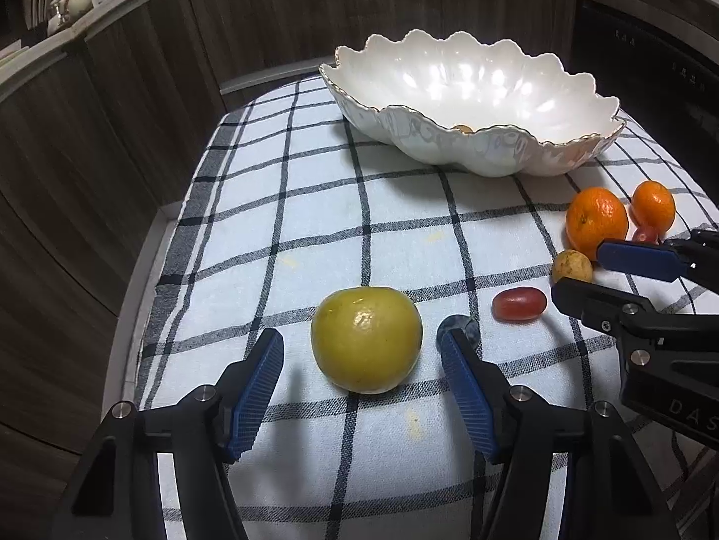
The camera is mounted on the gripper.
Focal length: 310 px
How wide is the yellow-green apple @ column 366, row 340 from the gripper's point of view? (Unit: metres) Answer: About 0.044 m, judging by the image.
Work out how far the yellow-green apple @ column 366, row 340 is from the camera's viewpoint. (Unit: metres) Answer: I'd estimate 0.107 m.
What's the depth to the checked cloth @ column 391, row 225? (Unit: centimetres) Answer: The camera is 19.5 cm from the checked cloth @ column 391, row 225.
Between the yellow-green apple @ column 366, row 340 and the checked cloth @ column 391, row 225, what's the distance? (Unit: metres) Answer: 0.102 m
